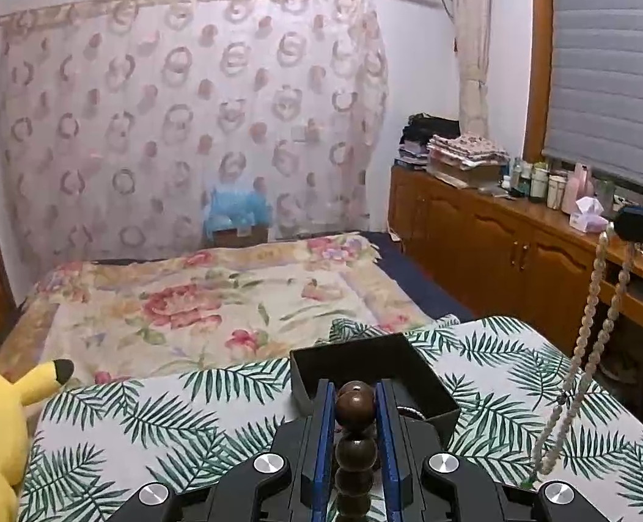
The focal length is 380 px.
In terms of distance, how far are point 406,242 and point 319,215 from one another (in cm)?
56.3

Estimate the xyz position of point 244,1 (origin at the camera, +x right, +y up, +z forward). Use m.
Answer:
(-0.460, 1.452, 1.704)

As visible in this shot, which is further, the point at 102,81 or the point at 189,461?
the point at 102,81

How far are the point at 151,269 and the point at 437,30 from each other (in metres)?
2.19

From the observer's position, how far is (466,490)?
0.201ft

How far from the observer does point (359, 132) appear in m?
2.17

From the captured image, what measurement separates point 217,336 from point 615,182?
70.83 inches

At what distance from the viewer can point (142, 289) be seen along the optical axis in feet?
4.00

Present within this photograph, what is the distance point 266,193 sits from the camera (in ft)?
7.09

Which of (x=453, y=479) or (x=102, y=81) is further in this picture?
(x=102, y=81)

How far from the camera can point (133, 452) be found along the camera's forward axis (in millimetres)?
302

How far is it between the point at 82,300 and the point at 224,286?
0.52 metres

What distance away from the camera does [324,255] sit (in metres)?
1.50

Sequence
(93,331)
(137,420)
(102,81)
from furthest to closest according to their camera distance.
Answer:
(102,81) → (93,331) → (137,420)

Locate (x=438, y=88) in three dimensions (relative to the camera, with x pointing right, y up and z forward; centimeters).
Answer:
(73.3, 114.9, 219.8)

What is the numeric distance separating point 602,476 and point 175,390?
1.569ft

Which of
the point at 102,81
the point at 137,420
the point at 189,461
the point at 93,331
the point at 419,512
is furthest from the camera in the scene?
the point at 102,81

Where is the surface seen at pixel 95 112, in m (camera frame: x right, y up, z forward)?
(-1.221, 0.822, 1.648)

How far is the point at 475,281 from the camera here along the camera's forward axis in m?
1.72

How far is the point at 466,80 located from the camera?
6.355 feet

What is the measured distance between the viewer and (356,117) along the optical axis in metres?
2.13

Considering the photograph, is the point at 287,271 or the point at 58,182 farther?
the point at 58,182

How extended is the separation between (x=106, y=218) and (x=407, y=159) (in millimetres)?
1830
